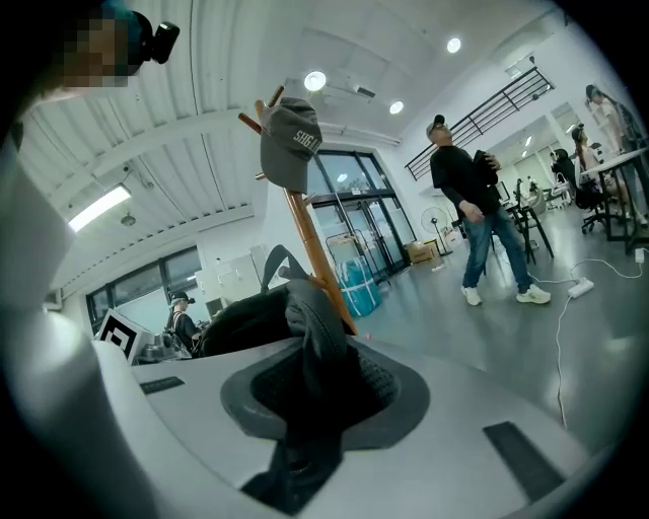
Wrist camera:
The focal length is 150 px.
the point at <388, 141> vs the point at <361, 220> farther: point at <388, 141>
range the point at <361, 220> to the point at <458, 267> (feet): 8.9
the point at <458, 267> observed depth (feet): 7.8
camera depth of the point at <254, 156> (feet): 5.1
the point at <201, 227> z-depth (feet): 7.6
depth of the point at <369, 188> (feet): 15.4
the point at <254, 156> / the point at <369, 188> distance (feet): 13.3
